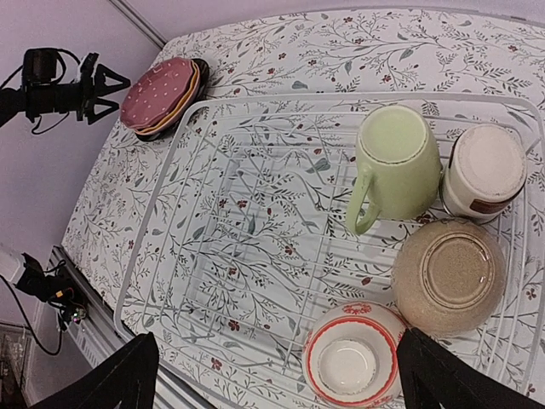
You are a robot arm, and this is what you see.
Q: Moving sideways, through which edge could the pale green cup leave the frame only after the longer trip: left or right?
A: Left.
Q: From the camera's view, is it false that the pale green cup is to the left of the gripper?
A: Yes.
